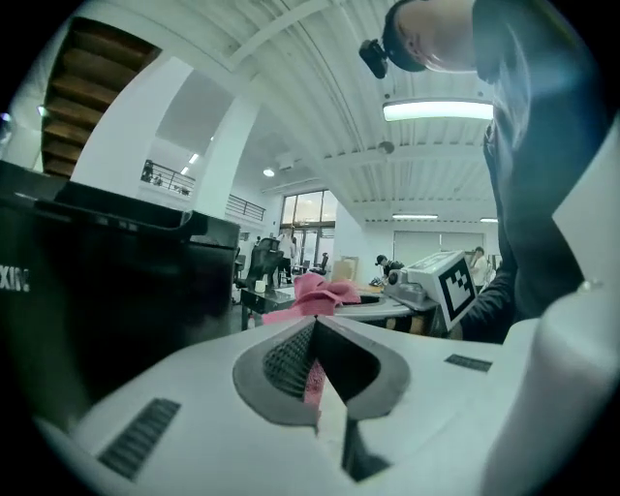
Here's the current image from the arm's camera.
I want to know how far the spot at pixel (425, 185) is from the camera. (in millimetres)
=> approximately 2562 mm
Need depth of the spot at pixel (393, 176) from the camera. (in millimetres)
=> approximately 2571 mm
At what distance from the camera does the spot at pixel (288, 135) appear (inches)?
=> approximately 63.7 in
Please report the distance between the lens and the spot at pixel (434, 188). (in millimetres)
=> approximately 2560 mm
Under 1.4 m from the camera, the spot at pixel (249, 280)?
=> no
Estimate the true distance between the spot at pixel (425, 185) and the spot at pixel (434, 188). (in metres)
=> approximately 0.253 m
